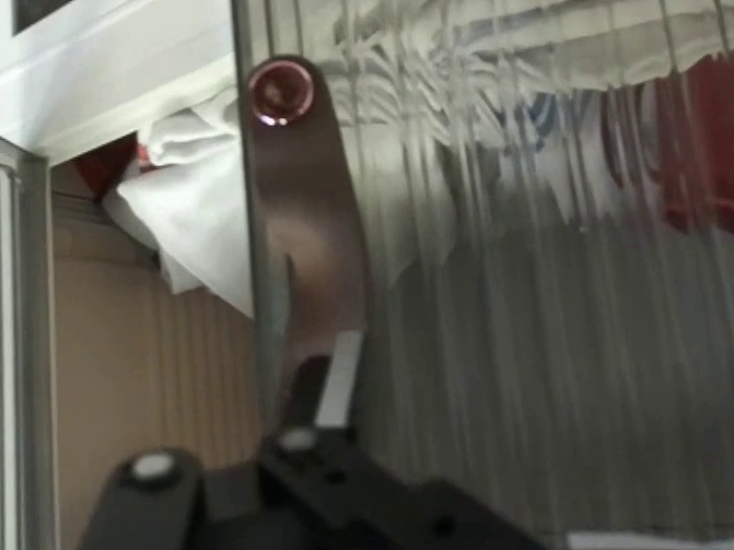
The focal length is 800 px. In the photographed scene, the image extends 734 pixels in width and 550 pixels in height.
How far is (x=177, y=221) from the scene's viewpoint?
1.240 feet

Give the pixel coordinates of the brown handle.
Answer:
(302, 170)

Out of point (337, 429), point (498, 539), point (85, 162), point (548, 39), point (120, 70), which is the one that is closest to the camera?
point (498, 539)

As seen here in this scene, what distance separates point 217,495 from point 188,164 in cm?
25.9

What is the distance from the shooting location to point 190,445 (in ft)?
1.53

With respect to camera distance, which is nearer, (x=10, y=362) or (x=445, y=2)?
(x=445, y=2)

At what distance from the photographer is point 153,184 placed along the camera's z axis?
0.36 metres

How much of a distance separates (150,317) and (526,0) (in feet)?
0.97

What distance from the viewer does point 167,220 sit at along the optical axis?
0.38 meters

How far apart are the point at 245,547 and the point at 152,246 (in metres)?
0.34

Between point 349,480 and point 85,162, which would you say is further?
point 85,162

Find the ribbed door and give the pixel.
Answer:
(494, 311)

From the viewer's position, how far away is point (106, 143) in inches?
14.17

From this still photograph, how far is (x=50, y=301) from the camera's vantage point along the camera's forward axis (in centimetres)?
37.1

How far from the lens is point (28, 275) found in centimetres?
36.8

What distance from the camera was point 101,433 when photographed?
1.356ft

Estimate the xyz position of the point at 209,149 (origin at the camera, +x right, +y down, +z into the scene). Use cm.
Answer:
(-6.5, -5.2, 34.0)

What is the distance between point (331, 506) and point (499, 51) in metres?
0.19

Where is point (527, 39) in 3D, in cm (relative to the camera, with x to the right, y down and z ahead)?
(5.1, -7.4, 25.0)
